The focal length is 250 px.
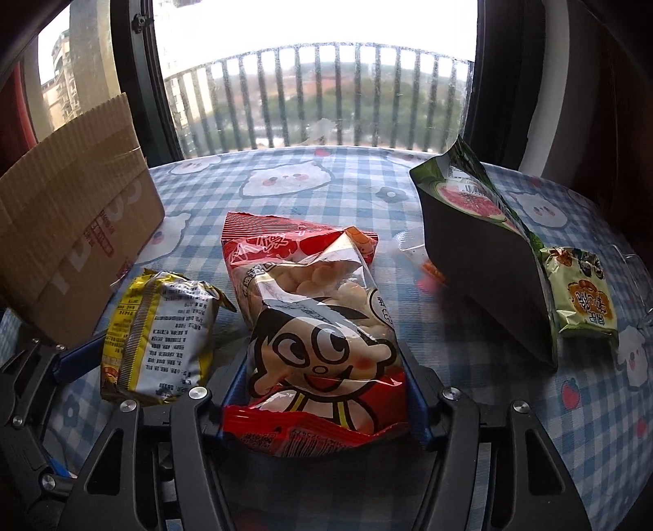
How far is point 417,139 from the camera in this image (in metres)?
0.487

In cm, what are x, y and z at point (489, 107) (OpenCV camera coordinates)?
(34.0, -35.7, 34.2)

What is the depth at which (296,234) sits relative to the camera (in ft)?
0.461

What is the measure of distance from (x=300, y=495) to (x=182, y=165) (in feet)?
1.478

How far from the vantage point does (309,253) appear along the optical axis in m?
0.131

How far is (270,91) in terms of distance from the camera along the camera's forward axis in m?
0.433

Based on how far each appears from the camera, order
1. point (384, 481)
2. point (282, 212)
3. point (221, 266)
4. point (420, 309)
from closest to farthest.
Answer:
point (384, 481) → point (420, 309) → point (221, 266) → point (282, 212)

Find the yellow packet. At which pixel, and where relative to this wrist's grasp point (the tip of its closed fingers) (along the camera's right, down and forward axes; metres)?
[159, 331], offset (-0.088, -0.010, -0.019)

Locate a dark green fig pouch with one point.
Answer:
[481, 262]

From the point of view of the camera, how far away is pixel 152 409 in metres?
0.066

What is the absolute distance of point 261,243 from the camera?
0.137m

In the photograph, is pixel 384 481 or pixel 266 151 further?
pixel 266 151

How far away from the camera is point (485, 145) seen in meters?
0.409

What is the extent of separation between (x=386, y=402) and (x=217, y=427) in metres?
0.060

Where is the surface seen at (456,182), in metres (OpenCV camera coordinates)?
(0.074, -0.055, 0.120)

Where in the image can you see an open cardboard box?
[69,229]

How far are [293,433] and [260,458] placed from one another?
5.3 centimetres

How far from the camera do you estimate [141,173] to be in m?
0.179

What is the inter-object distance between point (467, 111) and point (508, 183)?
0.267m

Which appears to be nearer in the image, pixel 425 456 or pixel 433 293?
pixel 425 456

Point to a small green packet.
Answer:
(583, 302)
